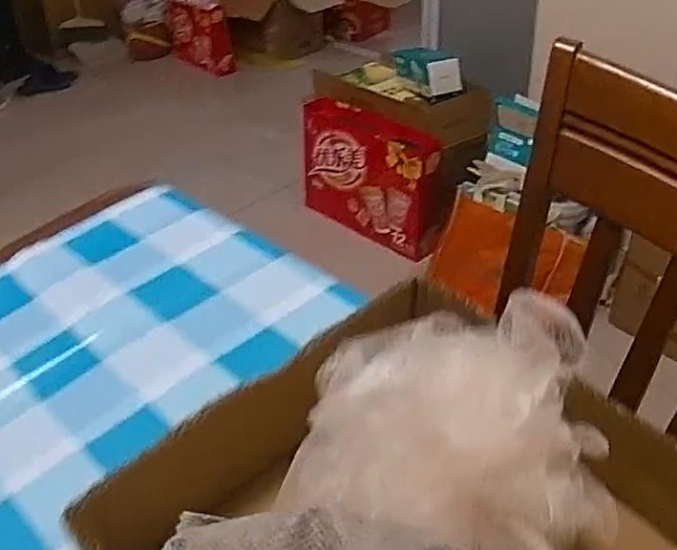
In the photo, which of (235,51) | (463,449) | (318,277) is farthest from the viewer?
(235,51)

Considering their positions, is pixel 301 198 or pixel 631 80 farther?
pixel 301 198

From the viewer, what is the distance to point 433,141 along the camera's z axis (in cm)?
174.5

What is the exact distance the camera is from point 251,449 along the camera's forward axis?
37.5cm

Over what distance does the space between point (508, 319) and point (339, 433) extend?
0.091 metres

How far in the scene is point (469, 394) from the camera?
11.28 inches

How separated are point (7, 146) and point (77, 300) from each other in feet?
7.963

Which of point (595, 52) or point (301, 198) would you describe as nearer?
point (595, 52)

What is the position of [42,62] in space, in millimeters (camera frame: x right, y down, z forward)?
(-1532, -1195, 3466)

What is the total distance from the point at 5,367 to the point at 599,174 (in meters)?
0.571

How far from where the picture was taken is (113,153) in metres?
2.497

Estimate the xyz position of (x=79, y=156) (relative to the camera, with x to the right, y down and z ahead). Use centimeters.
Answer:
(-93.9, -46.8, 249.9)

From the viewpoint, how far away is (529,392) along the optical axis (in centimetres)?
28.7

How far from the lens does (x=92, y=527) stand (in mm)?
306

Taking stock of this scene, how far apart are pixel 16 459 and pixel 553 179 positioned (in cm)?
57.2

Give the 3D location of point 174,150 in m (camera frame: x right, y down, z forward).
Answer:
(-0.576, -0.459, 2.488)

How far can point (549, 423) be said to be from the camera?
28.5 centimetres

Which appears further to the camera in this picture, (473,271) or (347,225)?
(347,225)

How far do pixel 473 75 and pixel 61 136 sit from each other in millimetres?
1585

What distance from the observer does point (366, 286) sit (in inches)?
71.63

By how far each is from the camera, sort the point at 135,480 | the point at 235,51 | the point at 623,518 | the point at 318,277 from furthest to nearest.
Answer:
the point at 235,51 > the point at 318,277 > the point at 623,518 > the point at 135,480

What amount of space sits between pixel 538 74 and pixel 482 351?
1671 mm

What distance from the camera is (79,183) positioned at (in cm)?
231.7
